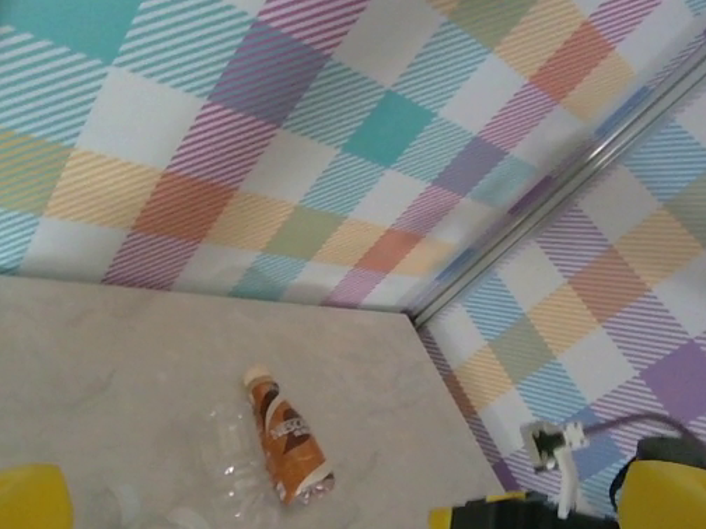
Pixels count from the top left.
point column 378, row 316 camera distance: 94.5 cm.
estimated 3D distance, point column 545, row 212 to point column 297, row 242: 42.6 cm.
point column 109, row 168 camera depth: 51.4 cm.
camera depth of point column 545, row 212: 90.2 cm.
camera-to-point column 367, row 258 distance: 83.8 cm.
closest to lens, point column 626, row 381 or point column 171, row 277: Point column 171, row 277.
